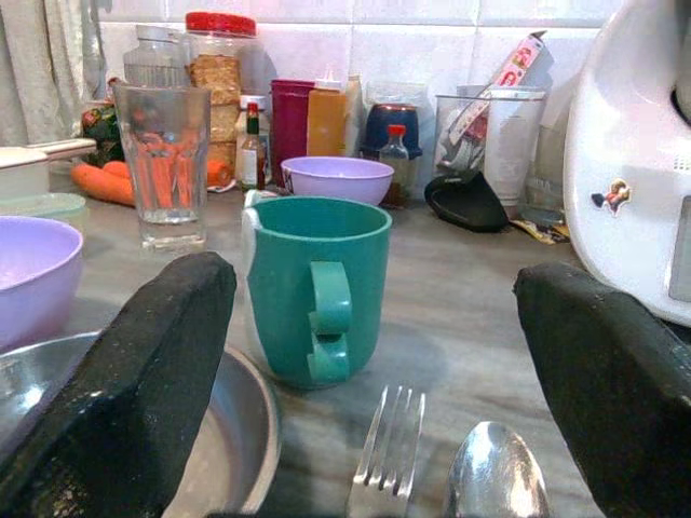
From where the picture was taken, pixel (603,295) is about 3.0 in away.
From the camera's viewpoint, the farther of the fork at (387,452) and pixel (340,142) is pixel (340,142).
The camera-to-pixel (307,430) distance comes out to 8.3 in.
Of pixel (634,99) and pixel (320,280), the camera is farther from pixel (634,99).
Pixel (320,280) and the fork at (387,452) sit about 3.4 in from each other.
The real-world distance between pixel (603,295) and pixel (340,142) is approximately 23.0 in.
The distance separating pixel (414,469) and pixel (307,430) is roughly 2.1 in.
